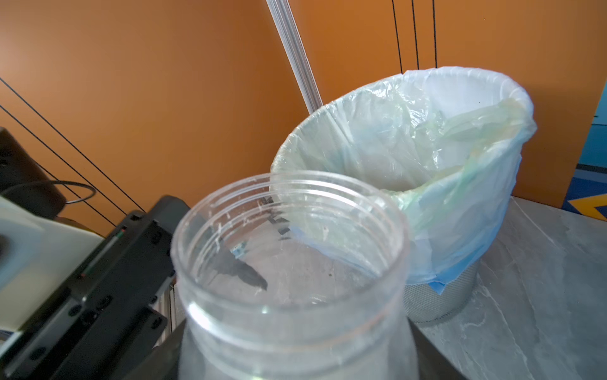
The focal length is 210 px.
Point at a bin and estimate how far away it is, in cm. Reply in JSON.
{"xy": [427, 108], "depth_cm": 30.4}
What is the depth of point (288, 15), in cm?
62.6
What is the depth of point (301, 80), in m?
0.72
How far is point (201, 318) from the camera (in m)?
0.09
